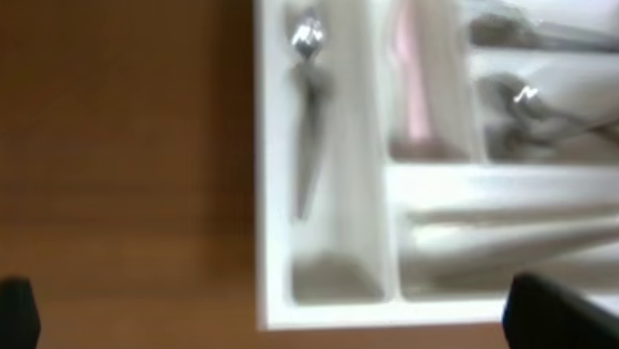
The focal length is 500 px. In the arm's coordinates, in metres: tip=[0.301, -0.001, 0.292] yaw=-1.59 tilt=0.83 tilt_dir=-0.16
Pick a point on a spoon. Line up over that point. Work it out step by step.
Spoon: pixel (306, 37)
Spot straight below the gripper: (214, 308)
Gap right in the image: about 0.071 m
Gap up in the image: about 0.231 m
Image right, in the arm's axes = (cos(yaw), sin(yaw)) = (cos(-1.59), sin(-1.59)) = (-0.019, -1.000)
Image up, in the arm's axes = (-sin(yaw), cos(yaw)) = (1.000, -0.019)
Move = gap right * image right + gap up * image up = 0.071 * (-0.019, -1.000) + 0.231 * (1.000, -0.019) = (0.230, -0.075) m
Goal = tip + move = (0.301, -0.001) + (0.230, -0.075) = (0.531, -0.076) m
Distance to move = sqrt(0.230^2 + (-0.075)^2) = 0.242 m
Lined up already (within 0.02 m)? 0.242 >= 0.02, so no
